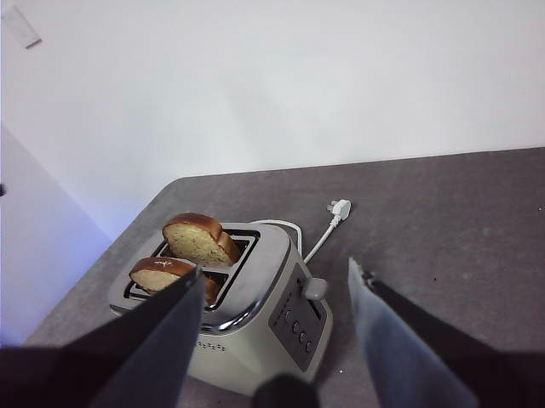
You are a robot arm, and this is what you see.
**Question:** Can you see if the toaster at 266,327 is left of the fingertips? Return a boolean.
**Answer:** True

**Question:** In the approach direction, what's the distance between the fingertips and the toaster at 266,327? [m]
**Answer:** 0.211

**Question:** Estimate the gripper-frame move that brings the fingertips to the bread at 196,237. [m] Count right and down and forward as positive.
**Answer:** -0.104, 0.144, 0.321

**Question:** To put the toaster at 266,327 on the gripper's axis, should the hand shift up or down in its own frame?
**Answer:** down

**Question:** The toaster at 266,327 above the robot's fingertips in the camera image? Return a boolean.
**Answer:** False

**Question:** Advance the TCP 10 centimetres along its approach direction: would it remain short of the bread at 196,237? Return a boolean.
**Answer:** True

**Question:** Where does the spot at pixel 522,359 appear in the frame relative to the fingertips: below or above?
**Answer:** Below

